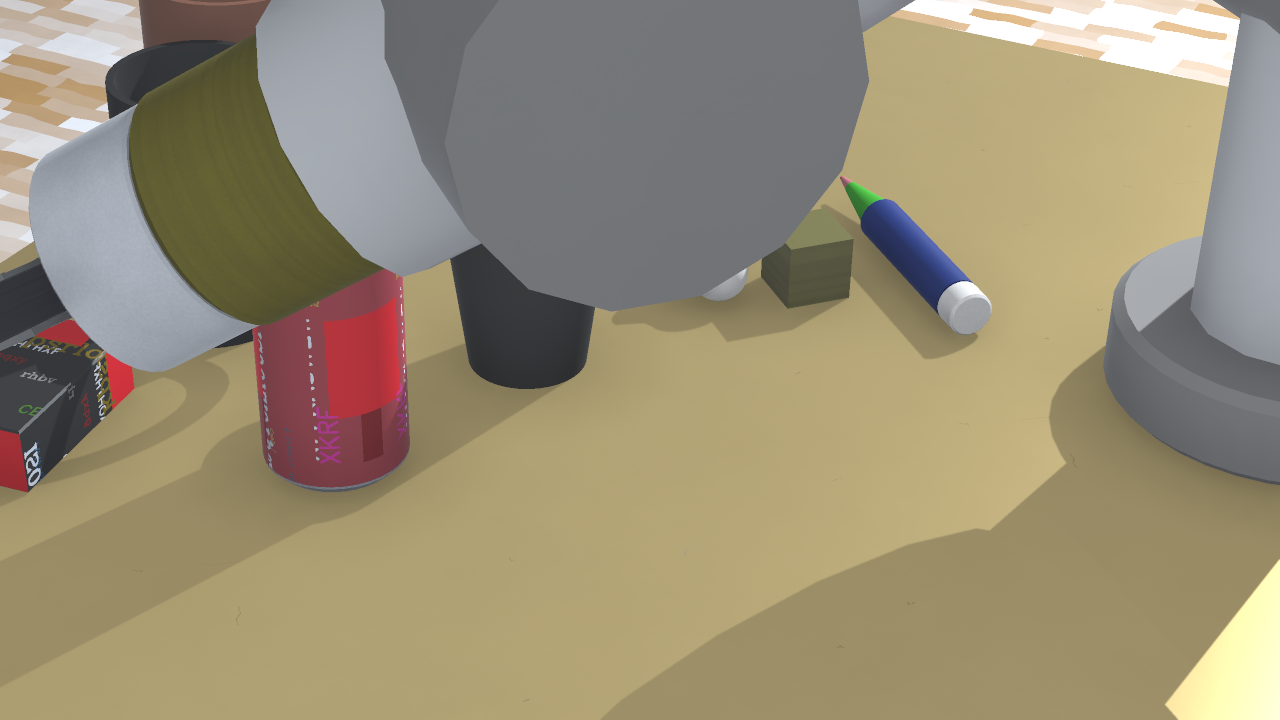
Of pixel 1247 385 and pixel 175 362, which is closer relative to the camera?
pixel 175 362

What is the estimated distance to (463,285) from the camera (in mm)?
845

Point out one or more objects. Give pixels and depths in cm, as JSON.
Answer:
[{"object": "marker", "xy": [920, 261], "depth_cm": 91.8}]

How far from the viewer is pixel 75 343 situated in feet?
2.737

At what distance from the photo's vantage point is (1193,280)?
2.860 feet

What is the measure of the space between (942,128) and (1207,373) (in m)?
0.277

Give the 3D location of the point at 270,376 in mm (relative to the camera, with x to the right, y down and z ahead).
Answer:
(-128, 6, 781)

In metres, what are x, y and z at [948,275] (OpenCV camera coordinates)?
(0.124, -0.034, 0.905)

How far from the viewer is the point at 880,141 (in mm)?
1046

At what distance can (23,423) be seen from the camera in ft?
2.588

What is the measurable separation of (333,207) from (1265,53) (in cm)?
37.1

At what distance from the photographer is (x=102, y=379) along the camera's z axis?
2.728ft

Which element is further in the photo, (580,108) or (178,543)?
(178,543)

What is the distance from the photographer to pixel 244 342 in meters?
0.886

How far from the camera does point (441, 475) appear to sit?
0.812 m

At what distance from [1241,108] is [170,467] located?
403 mm

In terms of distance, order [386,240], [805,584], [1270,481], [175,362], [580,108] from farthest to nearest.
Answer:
[1270,481] > [805,584] > [175,362] > [386,240] > [580,108]

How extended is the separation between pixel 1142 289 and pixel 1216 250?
46 mm
